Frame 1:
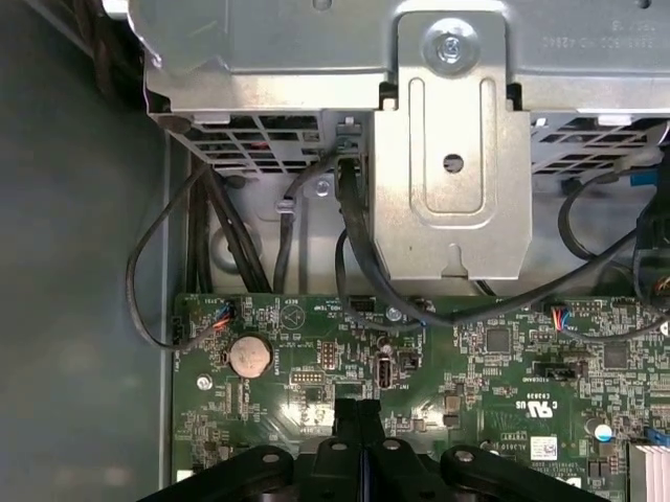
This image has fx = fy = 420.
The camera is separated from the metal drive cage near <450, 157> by 12.8 cm.
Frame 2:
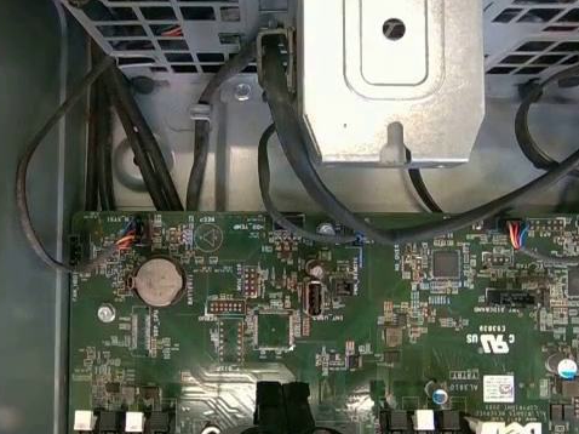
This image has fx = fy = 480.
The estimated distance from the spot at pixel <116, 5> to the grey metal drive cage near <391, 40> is 8.7 cm.
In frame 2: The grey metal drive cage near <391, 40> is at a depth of 12.9 cm.
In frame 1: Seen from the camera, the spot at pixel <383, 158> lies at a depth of 12.8 cm.
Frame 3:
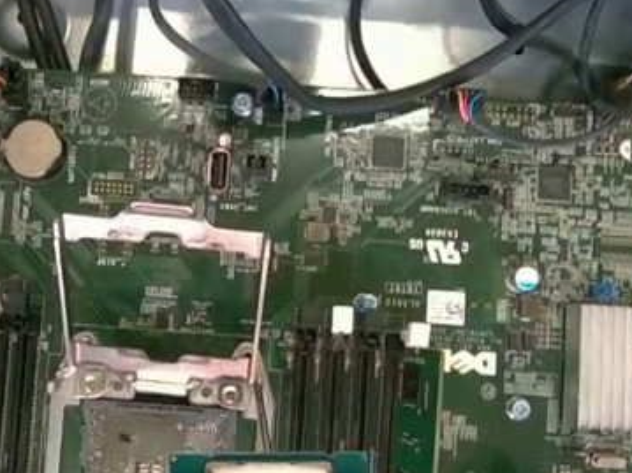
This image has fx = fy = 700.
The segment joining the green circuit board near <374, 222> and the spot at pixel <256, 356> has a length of 6.1 cm.
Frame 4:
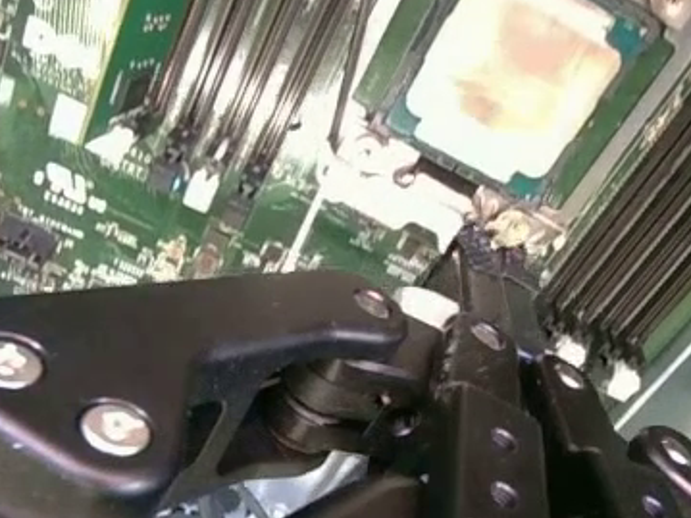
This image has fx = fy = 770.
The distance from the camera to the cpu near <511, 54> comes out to 18.8 cm.
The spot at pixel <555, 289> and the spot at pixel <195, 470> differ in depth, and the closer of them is the spot at pixel <195, 470>.
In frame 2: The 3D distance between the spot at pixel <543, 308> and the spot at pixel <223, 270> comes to 13.8 cm.
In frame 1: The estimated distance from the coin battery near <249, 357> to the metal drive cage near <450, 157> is 13.2 cm.
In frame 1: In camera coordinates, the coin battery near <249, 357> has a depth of 20.1 cm.
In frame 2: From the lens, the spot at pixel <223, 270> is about 20.6 cm away.
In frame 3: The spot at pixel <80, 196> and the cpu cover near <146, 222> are 2.6 cm apart.
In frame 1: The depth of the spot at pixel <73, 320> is 13.2 cm.
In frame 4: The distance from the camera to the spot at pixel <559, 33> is 18.5 cm.
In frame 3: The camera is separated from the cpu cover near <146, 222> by 23.4 cm.
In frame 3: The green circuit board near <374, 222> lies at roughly 24.6 cm from the camera.
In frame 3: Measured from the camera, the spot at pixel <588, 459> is 24.2 cm away.
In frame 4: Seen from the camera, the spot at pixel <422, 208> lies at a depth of 21.0 cm.
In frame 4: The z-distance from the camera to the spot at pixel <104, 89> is 17.7 cm.
